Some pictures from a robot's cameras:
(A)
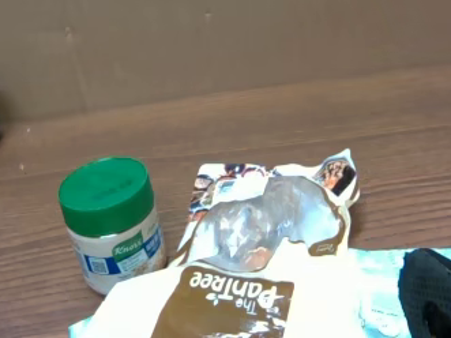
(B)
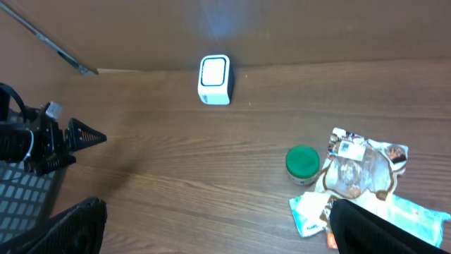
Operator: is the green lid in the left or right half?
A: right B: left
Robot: A
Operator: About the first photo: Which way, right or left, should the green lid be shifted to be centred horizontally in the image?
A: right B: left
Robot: A
